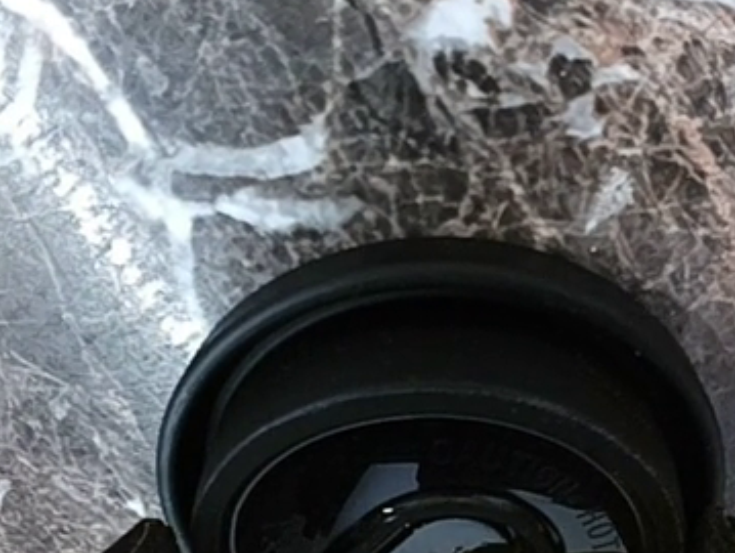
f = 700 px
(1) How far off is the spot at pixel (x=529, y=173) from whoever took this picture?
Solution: About 8.8 cm.
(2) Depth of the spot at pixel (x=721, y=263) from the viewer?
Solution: About 8.9 cm.
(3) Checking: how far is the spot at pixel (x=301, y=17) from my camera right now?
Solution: About 8.3 cm.
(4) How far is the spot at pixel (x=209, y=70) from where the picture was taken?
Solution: About 8.7 cm.
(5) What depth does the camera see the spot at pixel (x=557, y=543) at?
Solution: About 9.1 cm.
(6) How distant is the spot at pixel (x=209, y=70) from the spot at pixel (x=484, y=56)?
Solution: About 3.6 cm.
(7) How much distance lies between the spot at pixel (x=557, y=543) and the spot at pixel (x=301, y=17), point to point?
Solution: About 7.8 cm.
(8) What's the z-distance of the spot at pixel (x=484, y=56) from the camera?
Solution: About 8.3 cm.
